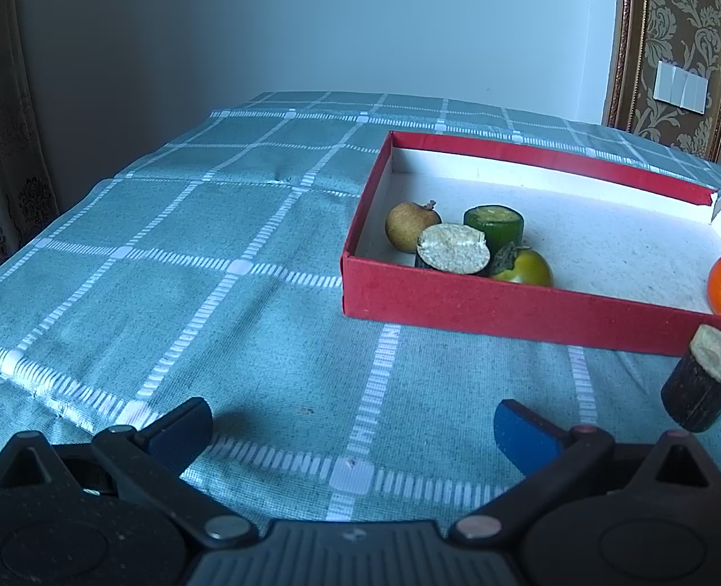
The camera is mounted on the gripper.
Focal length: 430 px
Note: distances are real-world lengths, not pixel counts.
Question: How far would I have to move to get from the spot at pixel (139,518) to the spot at pixel (583,68) in a straight line? A rough figure will do. Answer in a sentence.
Answer: The distance from the spot at pixel (139,518) to the spot at pixel (583,68) is 39 inches.

Question: How far do you reckon the spot at pixel (601,217) is from the spot at pixel (148,18)? A rough figure will do. Answer in a sentence.
Answer: Measured in 3D, the distance from the spot at pixel (601,217) to the spot at pixel (148,18) is 33 inches.

Question: Distance of the spot at pixel (645,163) from the lens? A rough figure will do. Answer in a sentence.
Answer: The range from the camera to the spot at pixel (645,163) is 17 inches.

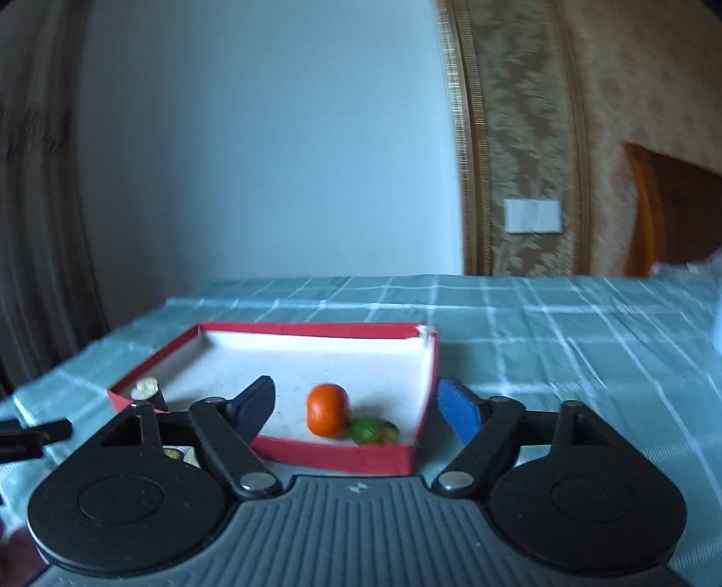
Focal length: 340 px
Question: How far would I have to move to get from the spot at pixel (290,360) to the spot at pixel (592,371) in a straight line? A rough figure will do. Answer in a sentence.
Answer: The distance from the spot at pixel (290,360) to the spot at pixel (592,371) is 14 inches.

Question: How far do you reckon the spot at pixel (122,324) is from the spot at pixel (116,361)? A rough figure will do. Answer in a sentence.
Answer: Measured in 3D, the distance from the spot at pixel (122,324) to the spot at pixel (116,361) is 30 inches.

Question: Distance of the spot at pixel (116,361) from the lens? A rough figure will do. Answer in a sentence.
Answer: The range from the camera to the spot at pixel (116,361) is 16 inches.

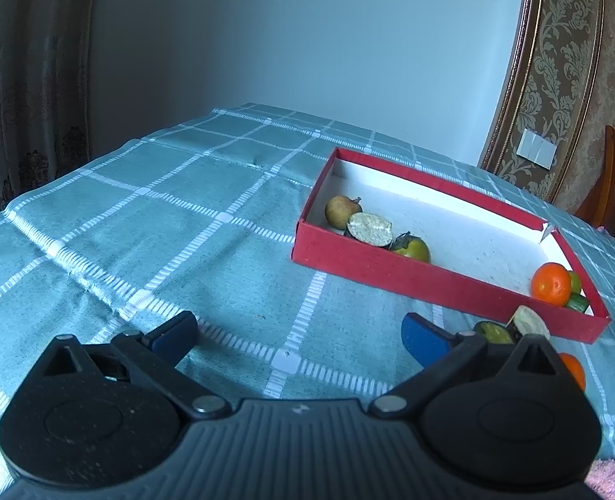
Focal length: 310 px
Question: How far would I have to move to get from the spot at pixel (66,417) to the spot at pixel (560,177) in a straight line? A rough figure will do. Answer in a sentence.
Answer: The distance from the spot at pixel (66,417) to the spot at pixel (560,177) is 49 inches.

Question: How far do you reckon the spot at pixel (229,12) is from the spot at pixel (237,268)? A rough figure will do. Answer in a sentence.
Answer: Measured in 3D, the distance from the spot at pixel (229,12) to the spot at pixel (237,268) is 31 inches.

Question: Distance of the spot at pixel (229,12) from the lens? A rough figure will do. Answer in a sentence.
Answer: The range from the camera to the spot at pixel (229,12) is 25 inches.

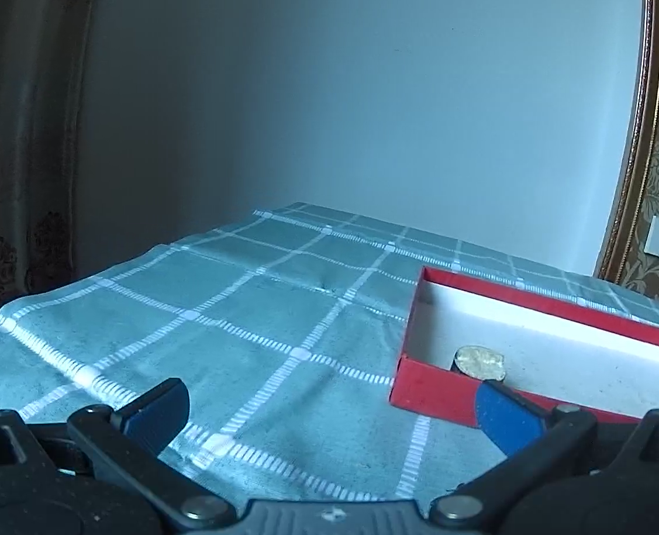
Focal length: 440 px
Question: How far would I have to move to get from the spot at pixel (358,440) to the spot at pixel (613,68) in a straight line? A rough figure will do. Answer in a sentence.
Answer: The distance from the spot at pixel (358,440) to the spot at pixel (613,68) is 40 inches.

Question: How far do you reckon the spot at pixel (144,171) is from the spot at pixel (179,334)? A rough figure will do. Answer in a sentence.
Answer: Measured in 3D, the distance from the spot at pixel (144,171) to the spot at pixel (179,334) is 29 inches.

Question: Distance of the spot at pixel (613,68) from the lens? A rough figure will do. Answer in a sentence.
Answer: The range from the camera to the spot at pixel (613,68) is 31 inches.

